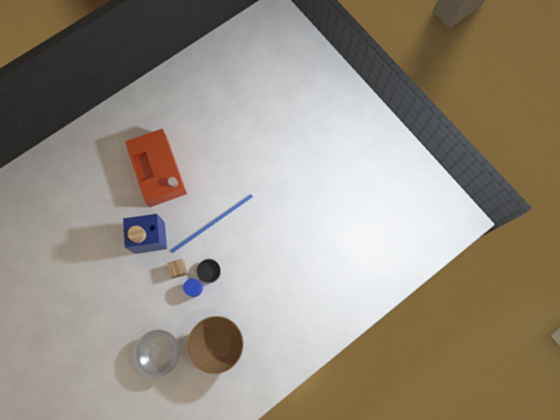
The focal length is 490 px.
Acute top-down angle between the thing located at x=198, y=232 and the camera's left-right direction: 36 deg
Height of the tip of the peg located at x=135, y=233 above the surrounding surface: 2.1 centimetres
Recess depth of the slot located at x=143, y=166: 1.5 centimetres
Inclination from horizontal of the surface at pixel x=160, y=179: 0 deg
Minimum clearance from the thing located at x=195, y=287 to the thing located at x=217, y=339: 6.1 centimetres
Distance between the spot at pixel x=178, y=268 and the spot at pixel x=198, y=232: 9.9 centimetres
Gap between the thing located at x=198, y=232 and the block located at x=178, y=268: 2.5 centimetres
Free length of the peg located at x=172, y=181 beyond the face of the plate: 1.7 centimetres
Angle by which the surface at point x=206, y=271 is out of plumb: 90 deg
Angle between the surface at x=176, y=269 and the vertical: 89 deg
